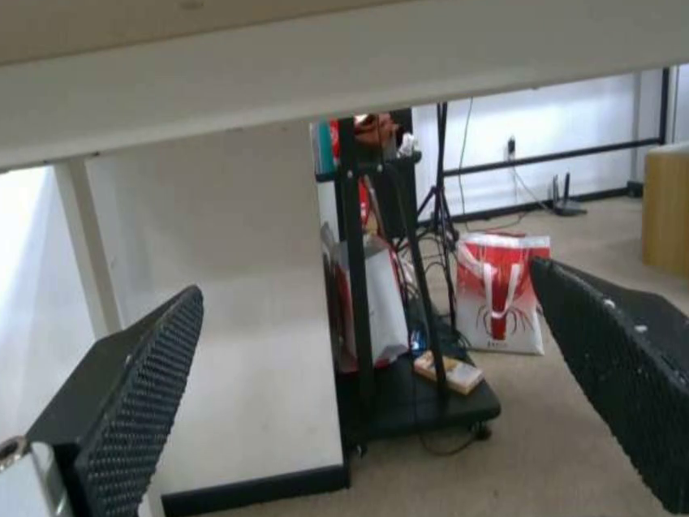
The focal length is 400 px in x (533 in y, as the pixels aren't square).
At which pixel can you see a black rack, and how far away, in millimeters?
(359, 295), 1012 millimeters

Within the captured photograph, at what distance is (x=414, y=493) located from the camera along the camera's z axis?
3.057 feet

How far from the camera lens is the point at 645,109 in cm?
296.5

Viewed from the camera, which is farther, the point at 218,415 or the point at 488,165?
the point at 488,165

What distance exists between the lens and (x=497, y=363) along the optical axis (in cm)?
135.6

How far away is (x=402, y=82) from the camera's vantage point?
24.5 cm

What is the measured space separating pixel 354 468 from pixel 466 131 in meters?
2.402

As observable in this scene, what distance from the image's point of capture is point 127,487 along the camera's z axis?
0.252 feet

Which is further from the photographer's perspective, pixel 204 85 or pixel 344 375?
pixel 344 375

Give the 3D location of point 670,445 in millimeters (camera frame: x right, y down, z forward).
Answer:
(59, 25, 74)

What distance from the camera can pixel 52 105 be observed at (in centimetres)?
23.3

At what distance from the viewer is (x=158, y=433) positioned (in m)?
0.089

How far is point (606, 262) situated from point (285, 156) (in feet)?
6.073

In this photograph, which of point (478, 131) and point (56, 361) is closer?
point (56, 361)

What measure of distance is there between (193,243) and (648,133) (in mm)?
3444

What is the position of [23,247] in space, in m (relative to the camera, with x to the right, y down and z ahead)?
(-0.674, -0.018, 0.802)

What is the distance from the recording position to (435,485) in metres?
0.948

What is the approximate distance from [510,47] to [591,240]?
245.3cm
